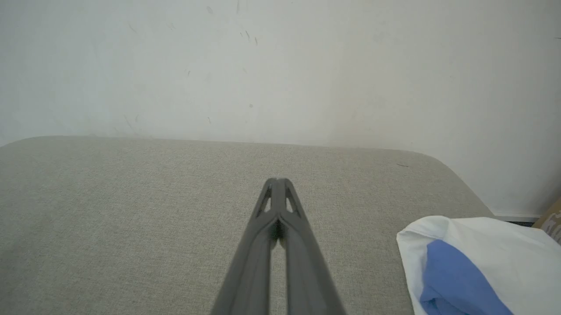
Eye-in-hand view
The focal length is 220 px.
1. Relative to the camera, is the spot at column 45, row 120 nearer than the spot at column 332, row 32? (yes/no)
no
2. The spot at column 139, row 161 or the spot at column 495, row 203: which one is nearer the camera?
the spot at column 139, row 161
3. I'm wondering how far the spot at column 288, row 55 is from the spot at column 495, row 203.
77.7 centimeters
